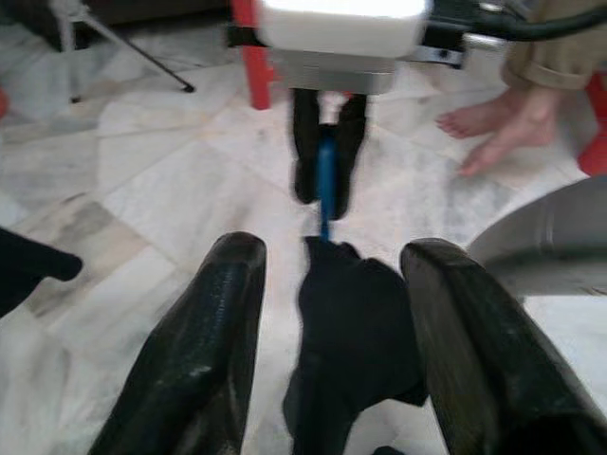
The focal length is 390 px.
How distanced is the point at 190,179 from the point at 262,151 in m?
0.215

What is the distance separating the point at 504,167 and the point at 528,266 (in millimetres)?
736

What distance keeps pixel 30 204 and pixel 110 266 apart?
1.150ft

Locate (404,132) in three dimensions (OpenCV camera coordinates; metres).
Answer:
(0.271, -0.267, 1.061)

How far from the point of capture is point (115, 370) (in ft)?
2.791

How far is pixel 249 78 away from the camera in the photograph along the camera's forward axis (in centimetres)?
107.9

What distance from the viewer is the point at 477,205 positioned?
930 mm

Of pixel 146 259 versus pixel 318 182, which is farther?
pixel 146 259

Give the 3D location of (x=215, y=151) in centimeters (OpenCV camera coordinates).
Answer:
(-26.1, -22.0, 108.9)

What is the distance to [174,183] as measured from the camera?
3.455ft

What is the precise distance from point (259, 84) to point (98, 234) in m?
0.602

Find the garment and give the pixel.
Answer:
(356,346)

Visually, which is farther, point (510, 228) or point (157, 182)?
point (157, 182)

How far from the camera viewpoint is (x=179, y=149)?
3.624 ft

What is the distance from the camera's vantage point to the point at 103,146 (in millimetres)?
1139

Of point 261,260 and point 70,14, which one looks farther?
point 70,14

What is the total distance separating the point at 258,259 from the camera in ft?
0.277

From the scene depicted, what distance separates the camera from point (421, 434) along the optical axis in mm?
728
